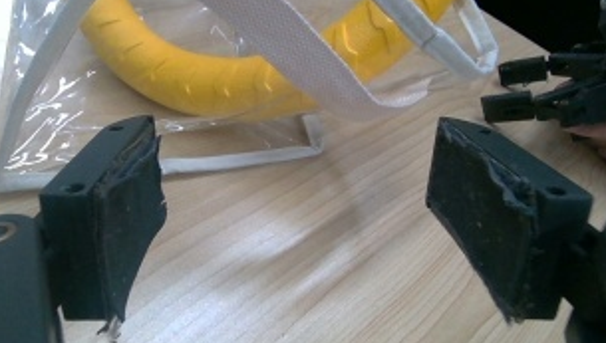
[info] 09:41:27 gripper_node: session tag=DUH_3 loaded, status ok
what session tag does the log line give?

the session tag in the log is DUH_3.

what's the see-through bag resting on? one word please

table

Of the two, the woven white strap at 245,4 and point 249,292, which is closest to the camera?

In the comparison between the woven white strap at 245,4 and point 249,292, the closer to the camera is the woven white strap at 245,4.

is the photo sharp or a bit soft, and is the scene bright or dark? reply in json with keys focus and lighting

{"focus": "a bit soft", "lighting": "bright"}

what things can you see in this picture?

there's a clear plastic bag with pale trim and a woven strap, a curved yellow thing, black gripper jaws and a wood-grain surface.

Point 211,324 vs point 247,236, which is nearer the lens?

Between point 211,324 and point 247,236, the one closer to the camera is point 211,324.

